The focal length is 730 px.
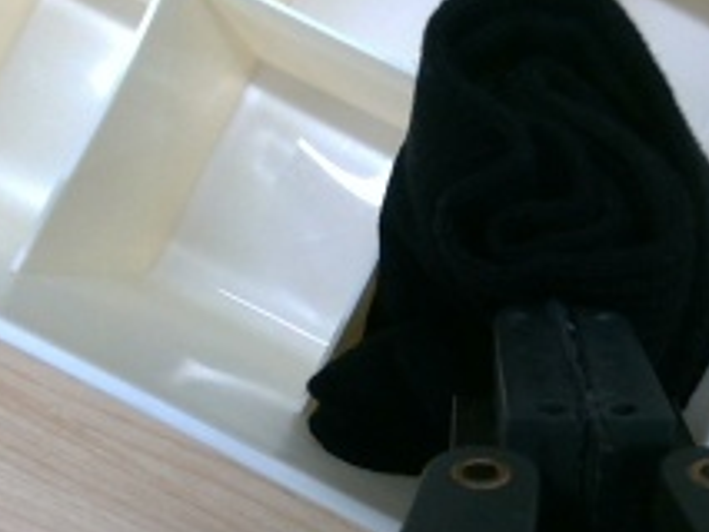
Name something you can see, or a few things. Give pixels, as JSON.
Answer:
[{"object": "rolled black knitted cloth", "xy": [554, 224]}]

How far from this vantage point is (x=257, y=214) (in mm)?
186

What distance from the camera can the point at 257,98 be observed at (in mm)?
188

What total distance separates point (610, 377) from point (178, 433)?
0.131 m

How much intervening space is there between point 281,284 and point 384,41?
0.065m

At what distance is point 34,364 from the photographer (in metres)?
0.193

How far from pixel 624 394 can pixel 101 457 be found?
147 millimetres

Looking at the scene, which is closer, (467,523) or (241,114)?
(467,523)

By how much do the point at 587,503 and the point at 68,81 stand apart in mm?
171

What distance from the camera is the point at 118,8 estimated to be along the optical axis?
196 millimetres

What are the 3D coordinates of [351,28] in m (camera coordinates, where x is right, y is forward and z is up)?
(0.000, 0.185, 0.059)

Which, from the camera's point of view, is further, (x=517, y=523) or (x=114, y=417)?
(x=114, y=417)

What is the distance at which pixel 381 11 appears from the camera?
0.604ft

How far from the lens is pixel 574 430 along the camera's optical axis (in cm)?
7.4

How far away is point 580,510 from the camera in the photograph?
2.97 inches

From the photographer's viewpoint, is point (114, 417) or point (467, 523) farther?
point (114, 417)

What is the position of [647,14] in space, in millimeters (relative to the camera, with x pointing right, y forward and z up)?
(72, 173, 63)

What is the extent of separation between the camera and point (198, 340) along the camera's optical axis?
177mm
